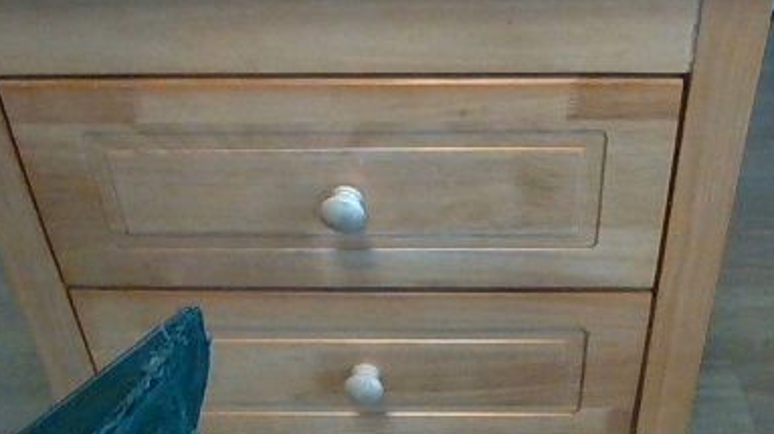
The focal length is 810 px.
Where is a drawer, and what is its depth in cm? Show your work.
Position in the image: (166, 182)
Opposite edges: (31, 183), (667, 183)
Span in pixels = 667 - 31 = 636 px
Physical span: about 37.0 cm
Depth = focal length * physical span / span in pixels = 810 * 37.0 / 636 = 47.1 cm
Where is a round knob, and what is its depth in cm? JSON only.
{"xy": [342, 212], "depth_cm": 45.1}
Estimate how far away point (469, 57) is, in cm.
42.3
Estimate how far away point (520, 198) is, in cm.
46.8
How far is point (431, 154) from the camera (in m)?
0.453
